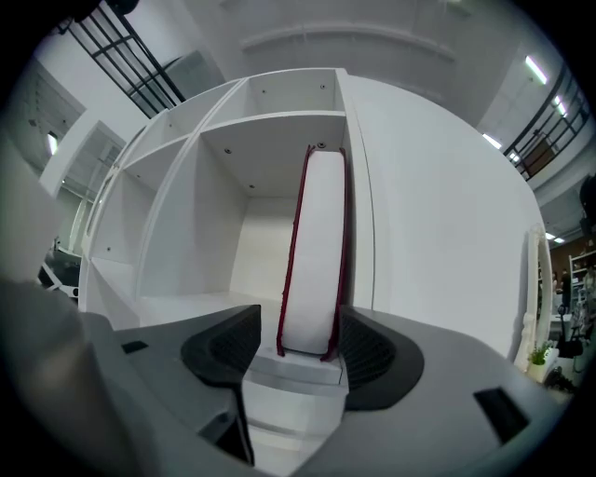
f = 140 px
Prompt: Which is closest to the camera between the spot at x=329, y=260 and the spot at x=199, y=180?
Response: the spot at x=329, y=260

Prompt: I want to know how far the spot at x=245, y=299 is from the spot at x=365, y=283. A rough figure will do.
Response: 28 centimeters

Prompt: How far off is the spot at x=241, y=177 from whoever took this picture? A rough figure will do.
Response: 33 centimeters

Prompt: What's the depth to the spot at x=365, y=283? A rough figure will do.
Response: 10 centimeters

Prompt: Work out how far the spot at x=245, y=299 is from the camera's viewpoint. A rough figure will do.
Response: 30 centimeters

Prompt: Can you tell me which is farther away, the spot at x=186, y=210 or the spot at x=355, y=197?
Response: the spot at x=186, y=210

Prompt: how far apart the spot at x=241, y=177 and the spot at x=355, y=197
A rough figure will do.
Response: 31 centimeters

